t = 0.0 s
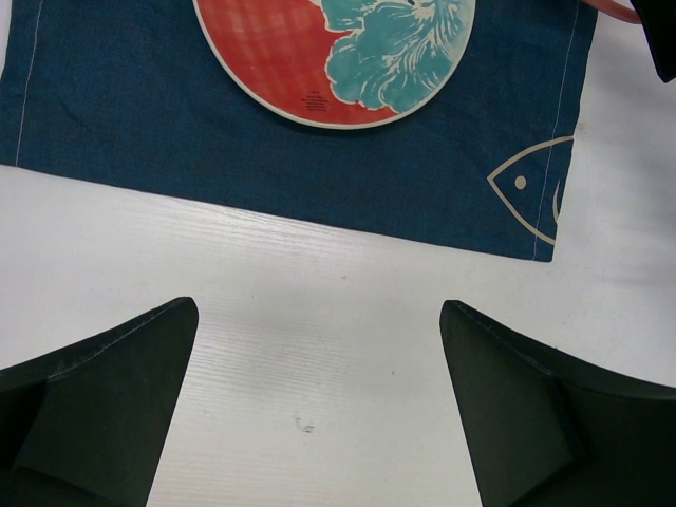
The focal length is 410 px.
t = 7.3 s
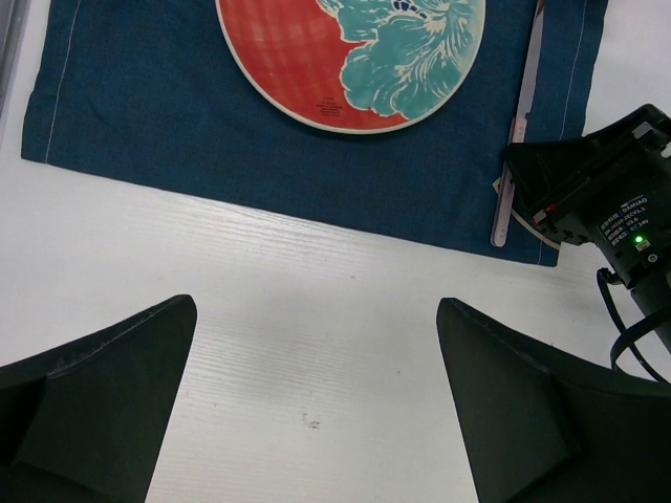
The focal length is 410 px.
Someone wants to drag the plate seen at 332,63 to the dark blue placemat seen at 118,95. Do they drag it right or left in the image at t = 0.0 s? Left
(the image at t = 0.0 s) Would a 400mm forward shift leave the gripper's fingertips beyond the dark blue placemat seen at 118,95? Yes
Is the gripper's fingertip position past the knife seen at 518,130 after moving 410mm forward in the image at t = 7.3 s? Yes
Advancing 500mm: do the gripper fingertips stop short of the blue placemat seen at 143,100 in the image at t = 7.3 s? No
